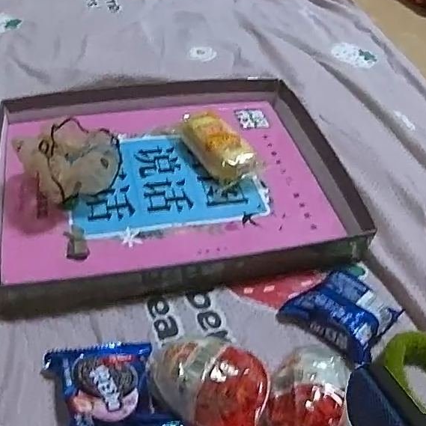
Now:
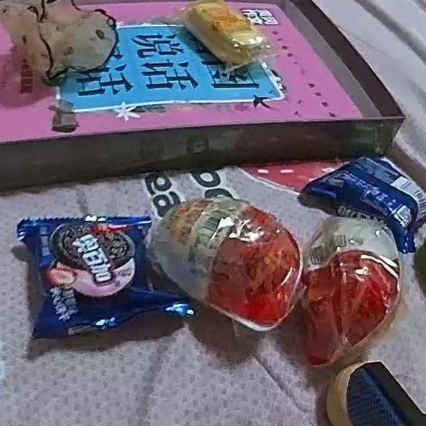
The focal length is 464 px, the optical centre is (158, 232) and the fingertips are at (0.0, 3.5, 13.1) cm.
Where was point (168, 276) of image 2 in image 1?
[165, 400]
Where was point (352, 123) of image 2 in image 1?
[329, 242]
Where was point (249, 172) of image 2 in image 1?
[236, 292]
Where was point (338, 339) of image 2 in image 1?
out of view
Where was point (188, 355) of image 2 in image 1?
out of view
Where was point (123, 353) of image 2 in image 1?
out of view
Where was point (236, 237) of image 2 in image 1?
[213, 378]
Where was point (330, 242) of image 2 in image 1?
[291, 374]
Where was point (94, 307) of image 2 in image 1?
out of view
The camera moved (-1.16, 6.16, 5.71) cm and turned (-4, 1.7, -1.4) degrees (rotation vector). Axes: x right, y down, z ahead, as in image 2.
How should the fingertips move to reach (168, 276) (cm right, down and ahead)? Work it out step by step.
Same point in image 1: (165, 400)
Lens distortion: too large to triangulate
Estimated depth: about 21.5 cm
Right of the camera = (x - centre x) * depth / focal length = (168 - 158) * 21.5 / 464 = 0.5 cm
Down from the camera = (y - centre y) * depth / focal length = (276 - 232) * 21.5 / 464 = 2.0 cm
Offset = (right, down, depth) - fingertips = (0.5, 2.0, 21.5) - (0.0, 3.5, 13.1) = (0.5, -1.5, 8.4) cm
Is that point where the fingertips would close? no
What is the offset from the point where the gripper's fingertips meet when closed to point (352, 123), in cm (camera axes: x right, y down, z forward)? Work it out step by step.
Same point in image 1: (329, 242)
Lens distortion: too large to triangulate
Estimated depth: about 29.0 cm
Right of the camera: about 13.1 cm
Down from the camera: about -7.4 cm
Offset = (right, down, depth) - fingertips = (13.1, -7.4, 29.0) - (0.0, 3.5, 13.1) = (13.1, -10.9, 15.9) cm
Is that point where the fingertips would close? no
